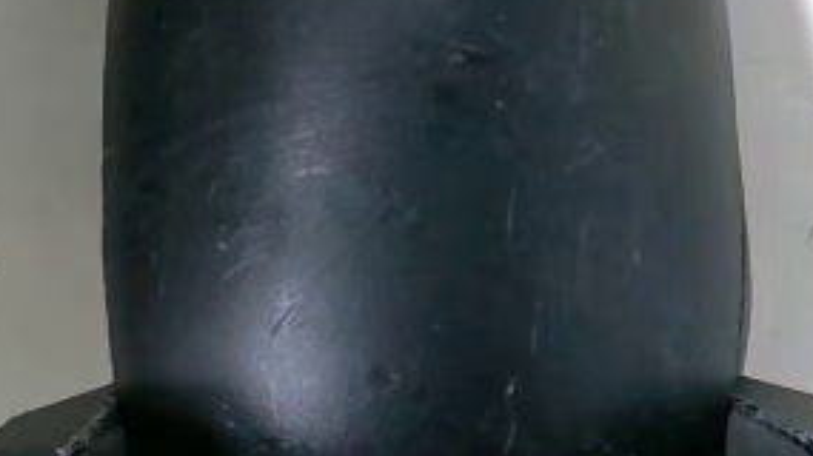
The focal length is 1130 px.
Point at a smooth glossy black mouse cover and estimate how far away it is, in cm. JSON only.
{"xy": [426, 235], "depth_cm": 8.3}
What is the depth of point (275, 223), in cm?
8.6
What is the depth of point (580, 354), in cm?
8.3
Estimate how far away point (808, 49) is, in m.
0.121
